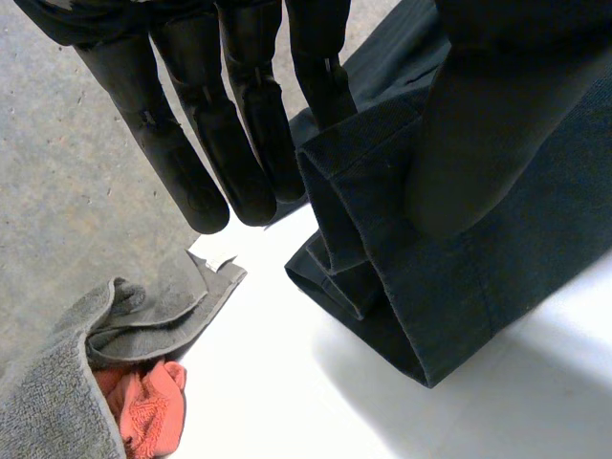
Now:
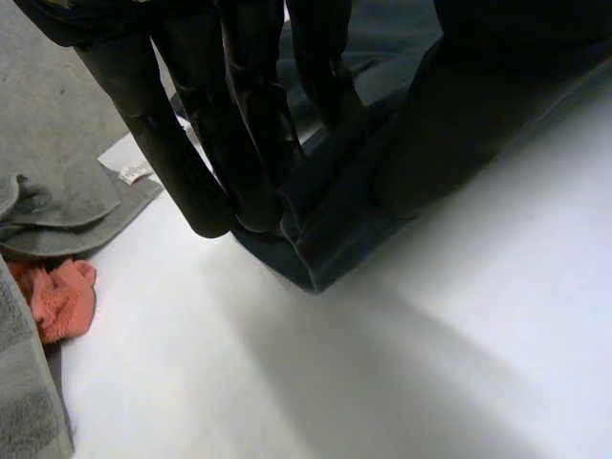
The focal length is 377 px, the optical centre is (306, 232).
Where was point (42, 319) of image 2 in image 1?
[130, 438]
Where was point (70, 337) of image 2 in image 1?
[160, 455]
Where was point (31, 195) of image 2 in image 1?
[127, 296]
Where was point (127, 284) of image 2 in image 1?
[215, 387]
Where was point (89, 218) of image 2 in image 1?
[179, 312]
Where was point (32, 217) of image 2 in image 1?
[128, 318]
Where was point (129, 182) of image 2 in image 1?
[215, 269]
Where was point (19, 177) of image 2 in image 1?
[117, 280]
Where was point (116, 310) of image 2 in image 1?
[204, 421]
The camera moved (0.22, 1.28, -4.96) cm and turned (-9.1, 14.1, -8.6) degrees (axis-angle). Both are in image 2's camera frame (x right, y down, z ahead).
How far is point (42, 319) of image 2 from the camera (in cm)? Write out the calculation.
In image 1: (130, 438)
Lens distortion: small
Without the rotation = (130, 438) rotated by (9.1, -14.1, 8.6) degrees = (-11, 355)
Disparity in x = -11 − 42 = -53 px
Pixels from centre = -11 − 306 = -317 px
Depth = (focal length × move right − pixels from centre × move ahead) ÷ disparity = (377 × 0.22 − (-317) × (-4.96)) ÷ (-53) = (82.94 − 1572.32) ÷ (-53) = -1489.38 ÷ (-53) = 28.1 cm
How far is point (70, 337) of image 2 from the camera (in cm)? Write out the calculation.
In image 1: (160, 455)
Lens distortion: small
Without the rotation = (160, 455) rotated by (9.1, -14.1, 8.6) degrees = (26, 374)
Disparity in x = 26 − 70 = -44 px
Pixels from centre = 26 − 306 = -280 px
Depth = (focal length × move right − pixels from centre × move ahead) ÷ disparity = (377 × 0.22 − (-280) × (-4.96)) ÷ (-44) = (82.94 − 1388.8) ÷ (-44) = -1305.86 ÷ (-44) = 29.7 cm
